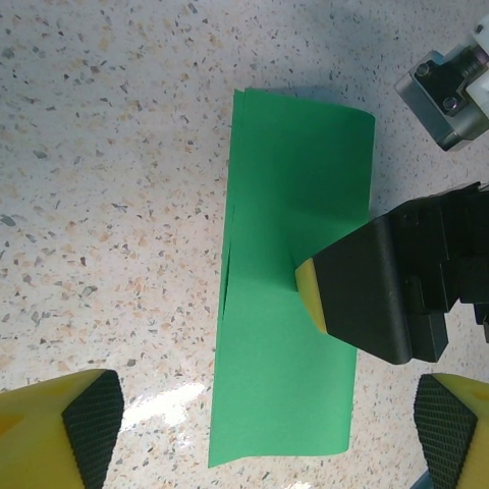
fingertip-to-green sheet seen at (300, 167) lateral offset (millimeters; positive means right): +17
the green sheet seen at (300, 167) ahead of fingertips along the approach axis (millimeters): 152
